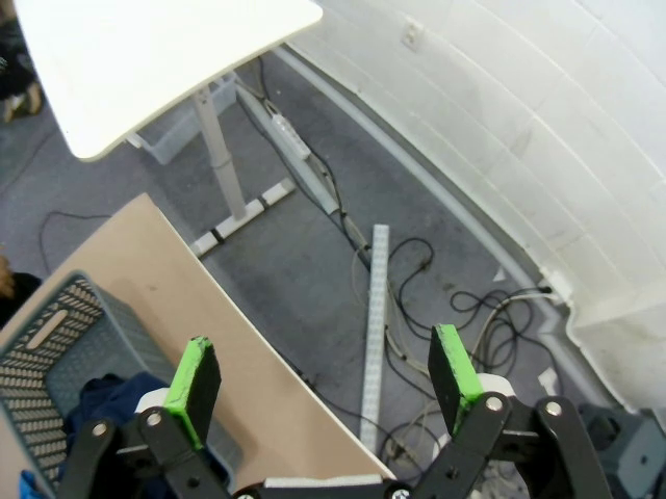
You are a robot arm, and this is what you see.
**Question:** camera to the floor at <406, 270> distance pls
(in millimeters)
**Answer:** 1468 millimeters

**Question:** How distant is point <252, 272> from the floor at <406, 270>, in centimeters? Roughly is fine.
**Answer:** 60 centimeters

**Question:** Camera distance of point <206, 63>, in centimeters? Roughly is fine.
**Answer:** 63 centimeters

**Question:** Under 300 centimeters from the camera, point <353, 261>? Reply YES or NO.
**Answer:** YES

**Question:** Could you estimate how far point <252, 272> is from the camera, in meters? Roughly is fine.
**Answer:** 1.44 meters

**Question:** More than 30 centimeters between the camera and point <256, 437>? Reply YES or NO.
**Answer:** YES

